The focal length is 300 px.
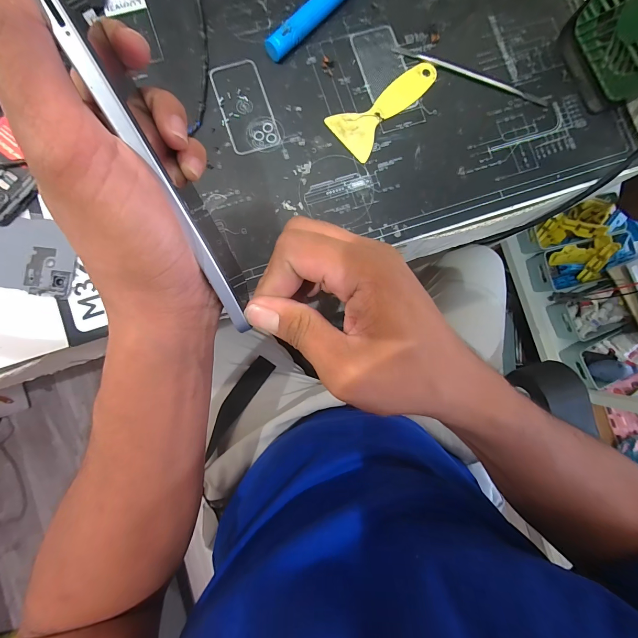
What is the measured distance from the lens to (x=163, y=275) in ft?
0.400

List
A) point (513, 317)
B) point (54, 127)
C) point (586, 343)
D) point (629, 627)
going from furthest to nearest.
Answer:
point (513, 317) → point (586, 343) → point (629, 627) → point (54, 127)

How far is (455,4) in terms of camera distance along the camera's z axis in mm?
316

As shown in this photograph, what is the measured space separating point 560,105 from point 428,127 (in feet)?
0.475

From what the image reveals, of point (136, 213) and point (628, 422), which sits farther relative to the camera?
point (628, 422)

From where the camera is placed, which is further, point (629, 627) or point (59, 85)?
point (629, 627)

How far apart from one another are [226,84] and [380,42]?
16.3cm

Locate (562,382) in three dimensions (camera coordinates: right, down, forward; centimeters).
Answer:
(31.7, 8.3, 39.7)

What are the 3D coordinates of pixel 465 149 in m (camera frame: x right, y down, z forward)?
(0.148, -0.172, 0.308)

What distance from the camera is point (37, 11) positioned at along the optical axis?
0.088 m

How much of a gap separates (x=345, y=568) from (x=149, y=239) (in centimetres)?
20.5

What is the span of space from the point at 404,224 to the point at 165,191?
232 mm

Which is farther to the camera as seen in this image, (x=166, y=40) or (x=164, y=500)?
(x=166, y=40)

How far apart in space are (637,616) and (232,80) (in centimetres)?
47.9

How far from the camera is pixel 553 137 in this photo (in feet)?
1.030

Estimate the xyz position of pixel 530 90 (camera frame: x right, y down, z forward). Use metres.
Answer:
(0.220, -0.238, 0.317)

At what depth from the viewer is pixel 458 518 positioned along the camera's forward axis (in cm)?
22.8

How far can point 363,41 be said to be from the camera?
311 millimetres

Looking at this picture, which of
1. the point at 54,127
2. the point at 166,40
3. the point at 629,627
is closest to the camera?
the point at 54,127

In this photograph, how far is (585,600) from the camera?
164mm

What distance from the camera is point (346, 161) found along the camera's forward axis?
0.980ft

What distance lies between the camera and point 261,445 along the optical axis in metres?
0.391

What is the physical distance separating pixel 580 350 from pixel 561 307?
11.1cm
